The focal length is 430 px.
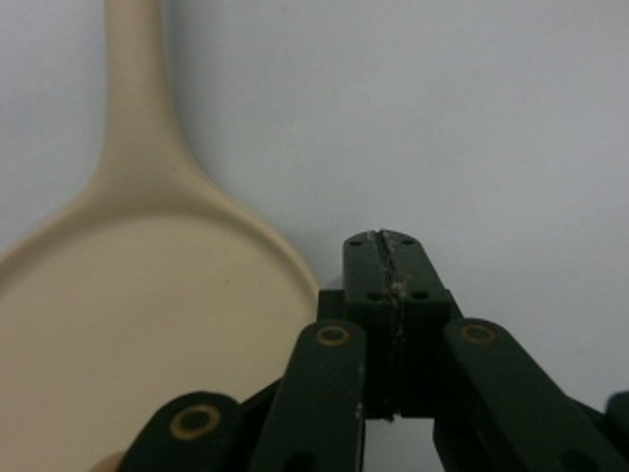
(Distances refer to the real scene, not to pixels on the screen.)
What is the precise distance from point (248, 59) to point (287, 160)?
0.034 metres

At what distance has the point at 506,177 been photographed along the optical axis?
0.137 meters

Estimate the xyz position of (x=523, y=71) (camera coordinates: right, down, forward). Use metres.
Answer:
(0.071, -0.056, 0.140)

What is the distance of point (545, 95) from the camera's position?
140 millimetres

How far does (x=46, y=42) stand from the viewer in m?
0.139

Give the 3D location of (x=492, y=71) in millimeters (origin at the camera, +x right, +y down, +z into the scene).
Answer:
(60, -55, 140)

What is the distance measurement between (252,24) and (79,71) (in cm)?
5.6

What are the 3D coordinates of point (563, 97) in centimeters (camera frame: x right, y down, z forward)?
(8.5, -4.8, 14.0)

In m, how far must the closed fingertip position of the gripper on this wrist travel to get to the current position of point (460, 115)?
0.063

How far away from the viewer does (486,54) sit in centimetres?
14.0

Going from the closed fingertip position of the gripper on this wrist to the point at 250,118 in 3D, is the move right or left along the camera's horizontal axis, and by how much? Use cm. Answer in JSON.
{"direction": "left", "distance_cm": 3.7}

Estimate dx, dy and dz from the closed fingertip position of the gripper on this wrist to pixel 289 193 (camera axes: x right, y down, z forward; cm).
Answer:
(-2.5, -2.1, 2.4)

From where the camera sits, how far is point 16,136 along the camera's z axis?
13.7 centimetres

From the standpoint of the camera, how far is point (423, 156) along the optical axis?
0.137 metres

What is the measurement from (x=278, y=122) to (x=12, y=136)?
8.1 centimetres

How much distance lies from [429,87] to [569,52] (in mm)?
53

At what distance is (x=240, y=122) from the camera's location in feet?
0.450

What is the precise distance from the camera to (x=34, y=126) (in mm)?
138

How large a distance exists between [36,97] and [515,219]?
0.157 meters

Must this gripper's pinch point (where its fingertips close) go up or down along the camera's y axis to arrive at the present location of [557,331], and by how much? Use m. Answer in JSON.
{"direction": "down", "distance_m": 0.024}

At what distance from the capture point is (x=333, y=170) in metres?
0.136

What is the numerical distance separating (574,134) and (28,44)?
0.179 m
